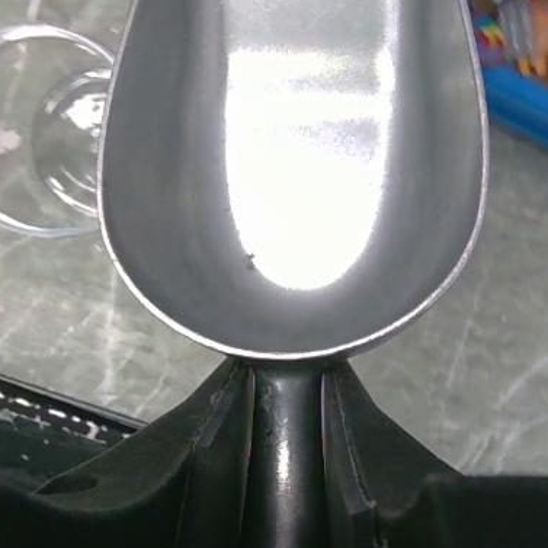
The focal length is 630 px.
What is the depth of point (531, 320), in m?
0.376
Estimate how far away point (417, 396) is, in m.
0.380
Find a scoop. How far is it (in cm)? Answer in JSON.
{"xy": [292, 156], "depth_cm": 15.6}
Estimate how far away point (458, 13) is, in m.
0.138
